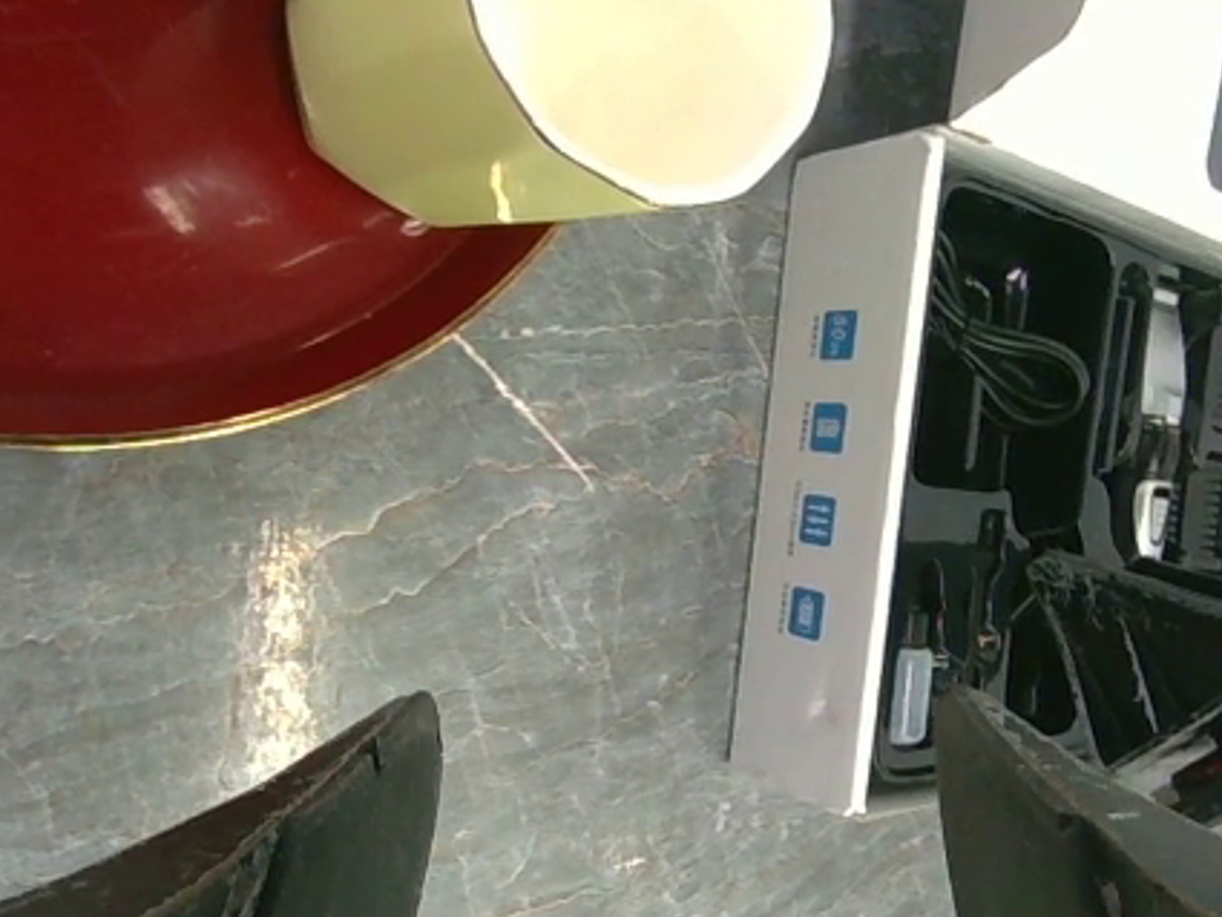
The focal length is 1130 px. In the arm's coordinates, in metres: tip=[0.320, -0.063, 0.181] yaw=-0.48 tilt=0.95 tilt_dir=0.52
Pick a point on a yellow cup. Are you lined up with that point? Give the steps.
Yellow cup: at (524, 47)
Spot straight below the gripper: (281, 575)
Gap right in the picture ≈ 0.006 m
Gap up in the picture ≈ 0.098 m
Picture right, in the arm's axes = (cos(yaw), sin(yaw)) = (cos(-0.48), sin(-0.48)) = (0.887, -0.462)
Picture up, in the arm's axes = (-sin(yaw), cos(yaw)) = (0.462, 0.887)
Move = gap right × picture right + gap up × picture up = 0.006 × (0.887, -0.462) + 0.098 × (0.462, 0.887) = (0.051, 0.084) m
New position = tip + move = (0.320, -0.063) + (0.051, 0.084) = (0.371, 0.021) m
Length of the move = √(0.051² + 0.084²) = 0.098 m
Lined up (within 0.02 m)? 0.098 ≥ 0.02, so no
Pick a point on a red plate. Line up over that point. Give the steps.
Red plate: at (53, 211)
Spot straight below the gripper: (281, 575)
Gap right in the picture ≈ -0.048 m
Gap up in the picture ≈ 0.084 m
Picture right, in the arm's axes = (cos(yaw), sin(yaw)) = (cos(-0.48), sin(-0.48)) = (0.887, -0.462)
Picture up, in the arm's axes = (-sin(yaw), cos(yaw)) = (0.462, 0.887)
Move = gap right × picture right + gap up × picture up = -0.048 × (0.887, -0.462) + 0.084 × (0.462, 0.887) = (-0.004, 0.097) m
New position = tip + move = (0.320, -0.063) + (-0.004, 0.097) = (0.316, 0.034) m
Length of the move = √((-0.004)² + 0.097²) = 0.097 m
Lined up to begin with (within 0.02 m)? 0.097 ≥ 0.02, so no
